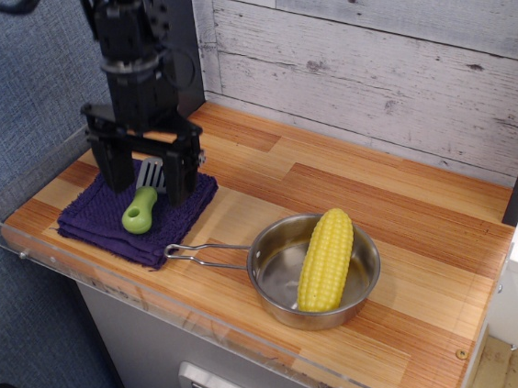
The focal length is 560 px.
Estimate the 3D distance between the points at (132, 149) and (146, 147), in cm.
1.4
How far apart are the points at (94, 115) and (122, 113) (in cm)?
3.1
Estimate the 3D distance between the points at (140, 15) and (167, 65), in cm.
4.8
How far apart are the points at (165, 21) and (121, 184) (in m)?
0.14
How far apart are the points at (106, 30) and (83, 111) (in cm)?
7.9
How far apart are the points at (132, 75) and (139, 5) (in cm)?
4.6
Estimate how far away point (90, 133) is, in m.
0.42
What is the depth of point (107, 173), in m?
0.44
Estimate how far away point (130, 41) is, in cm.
36.5
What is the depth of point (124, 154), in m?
0.45
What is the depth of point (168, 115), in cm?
41.4
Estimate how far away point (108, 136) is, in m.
0.43
